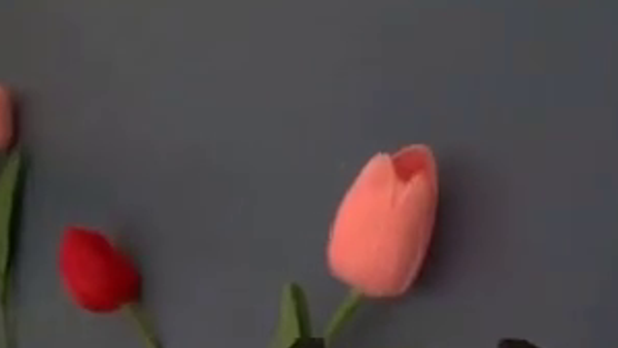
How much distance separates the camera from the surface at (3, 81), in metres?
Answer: 0.535m.
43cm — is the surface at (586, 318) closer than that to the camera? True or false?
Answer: True.
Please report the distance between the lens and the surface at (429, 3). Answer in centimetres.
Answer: 23.8cm.
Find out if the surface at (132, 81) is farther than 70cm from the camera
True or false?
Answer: False.
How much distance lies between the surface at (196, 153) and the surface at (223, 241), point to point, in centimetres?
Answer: 4.9cm.
